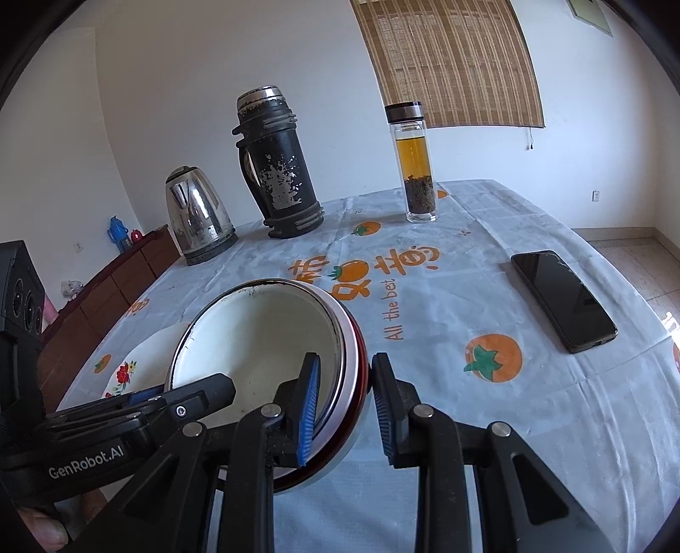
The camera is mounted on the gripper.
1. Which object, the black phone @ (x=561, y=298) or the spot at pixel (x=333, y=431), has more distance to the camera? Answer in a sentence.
Between the spot at pixel (x=333, y=431) and the black phone @ (x=561, y=298), the one that lies farther from the camera is the black phone @ (x=561, y=298).
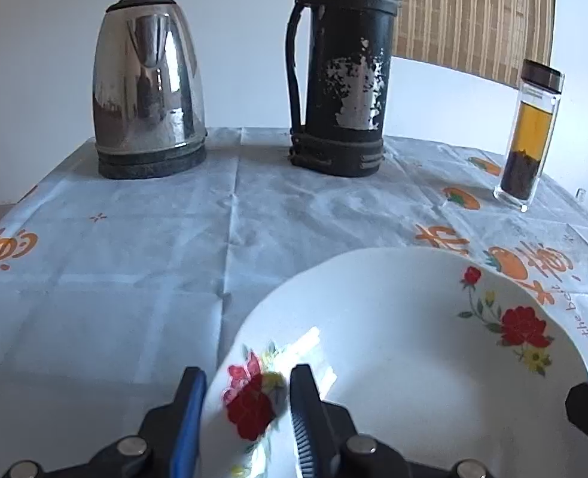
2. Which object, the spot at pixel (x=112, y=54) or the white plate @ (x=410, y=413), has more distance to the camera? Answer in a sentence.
Between the white plate @ (x=410, y=413) and the spot at pixel (x=112, y=54), the one that lies farther from the camera is the spot at pixel (x=112, y=54).
